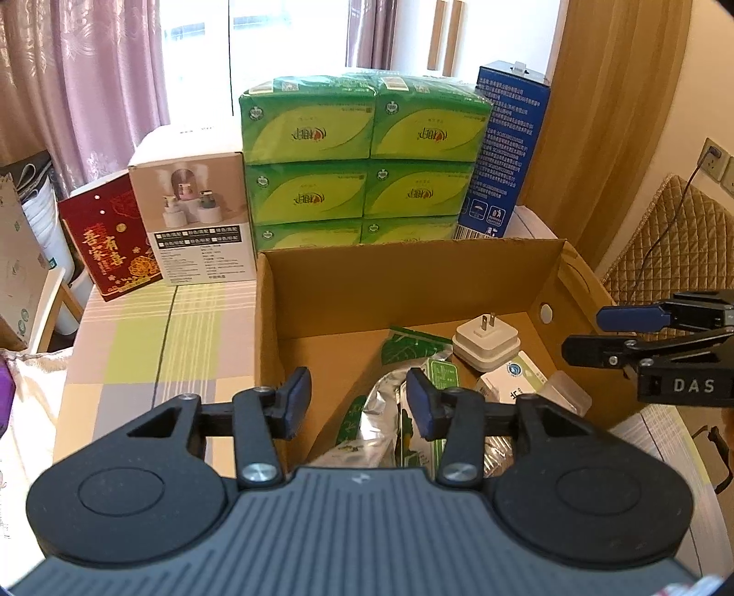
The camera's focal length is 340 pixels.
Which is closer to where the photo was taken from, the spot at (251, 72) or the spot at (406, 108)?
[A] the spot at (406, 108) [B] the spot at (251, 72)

[A]

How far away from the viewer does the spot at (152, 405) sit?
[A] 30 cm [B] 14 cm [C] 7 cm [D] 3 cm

[A]

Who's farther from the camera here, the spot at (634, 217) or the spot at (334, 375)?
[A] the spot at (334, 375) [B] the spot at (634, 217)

[B]

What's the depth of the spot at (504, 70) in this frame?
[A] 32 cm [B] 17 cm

[A]

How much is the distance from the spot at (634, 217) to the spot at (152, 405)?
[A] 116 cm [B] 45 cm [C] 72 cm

[A]

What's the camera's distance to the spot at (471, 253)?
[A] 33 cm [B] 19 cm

[A]

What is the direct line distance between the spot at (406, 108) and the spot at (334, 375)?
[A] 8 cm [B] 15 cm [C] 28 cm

[C]

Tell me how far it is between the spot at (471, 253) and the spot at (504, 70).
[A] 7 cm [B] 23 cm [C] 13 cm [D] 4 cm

[B]

